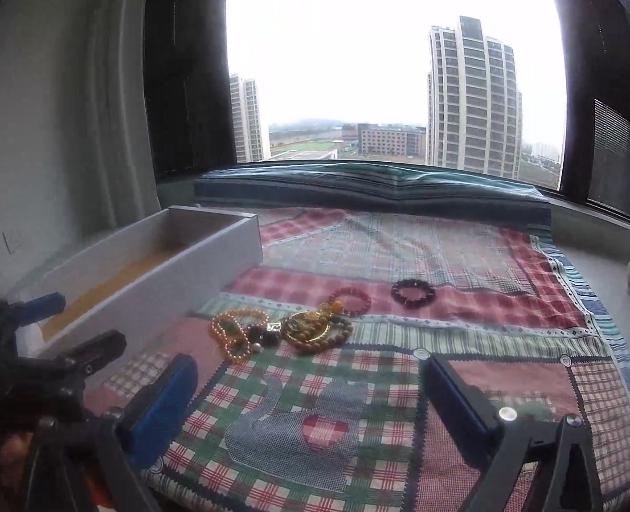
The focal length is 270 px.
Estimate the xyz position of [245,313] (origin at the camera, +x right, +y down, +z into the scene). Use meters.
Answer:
(-0.108, 0.088, 0.412)

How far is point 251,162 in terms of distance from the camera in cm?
98.6

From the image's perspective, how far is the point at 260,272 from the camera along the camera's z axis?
524 mm

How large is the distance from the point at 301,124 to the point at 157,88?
70.5 cm

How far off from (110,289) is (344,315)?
0.50 m

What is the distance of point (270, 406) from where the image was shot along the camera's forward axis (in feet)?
0.87

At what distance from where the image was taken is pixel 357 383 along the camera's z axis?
0.953ft

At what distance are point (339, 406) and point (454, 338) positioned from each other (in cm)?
19.0

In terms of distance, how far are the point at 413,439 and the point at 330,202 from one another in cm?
67.5

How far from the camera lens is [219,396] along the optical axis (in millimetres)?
276

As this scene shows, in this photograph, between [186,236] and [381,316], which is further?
[186,236]

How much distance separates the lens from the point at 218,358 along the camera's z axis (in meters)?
0.33

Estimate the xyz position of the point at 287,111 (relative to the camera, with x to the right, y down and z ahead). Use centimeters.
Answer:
(-9.6, -52.7, 89.4)

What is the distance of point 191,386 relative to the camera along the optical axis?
3.88 inches

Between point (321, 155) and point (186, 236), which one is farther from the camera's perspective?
point (321, 155)

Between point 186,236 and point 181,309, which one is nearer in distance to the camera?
point 181,309

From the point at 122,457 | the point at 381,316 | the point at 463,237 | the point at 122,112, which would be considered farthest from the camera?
the point at 122,112

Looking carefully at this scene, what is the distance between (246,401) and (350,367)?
131 millimetres

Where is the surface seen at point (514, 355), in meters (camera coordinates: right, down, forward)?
(0.281, 0.133, 0.289)

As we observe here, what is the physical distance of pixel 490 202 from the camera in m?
0.66

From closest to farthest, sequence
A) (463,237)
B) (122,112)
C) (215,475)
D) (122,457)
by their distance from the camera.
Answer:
1. (122,457)
2. (215,475)
3. (463,237)
4. (122,112)

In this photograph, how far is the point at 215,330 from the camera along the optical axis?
0.37 metres

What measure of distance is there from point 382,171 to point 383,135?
0.21 m
